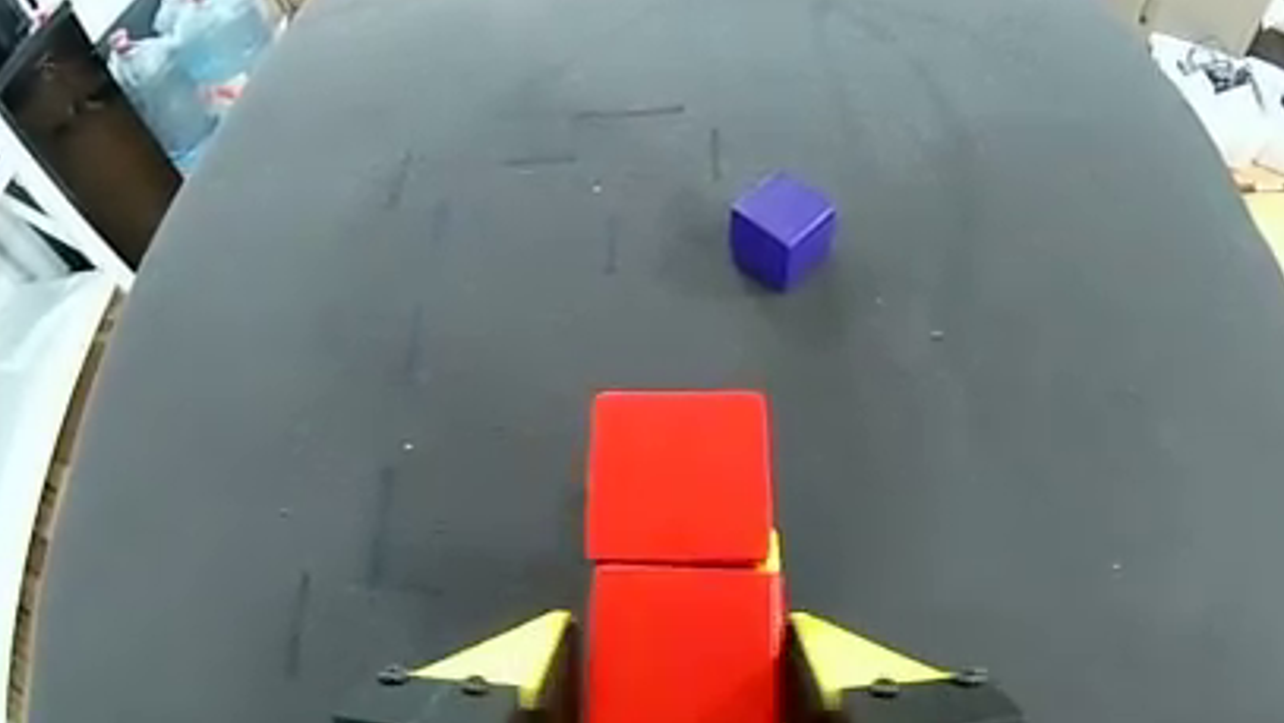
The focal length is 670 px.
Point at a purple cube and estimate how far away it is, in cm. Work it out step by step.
Pixel: (783, 222)
Edge pixels: (755, 279), (803, 183)
Size in pixels = sqrt((803 - 755)^2 + (279 - 183)^2) = 107 px
Actual size ≈ 4.4 cm
Depth = focal length * actual size / size in pixels = 670 * 4.4 / 107 = 27.6 cm
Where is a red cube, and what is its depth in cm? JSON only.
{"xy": [686, 639], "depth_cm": 9.6}
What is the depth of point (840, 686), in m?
0.08
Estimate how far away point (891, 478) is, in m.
0.23
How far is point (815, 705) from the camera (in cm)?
8.5
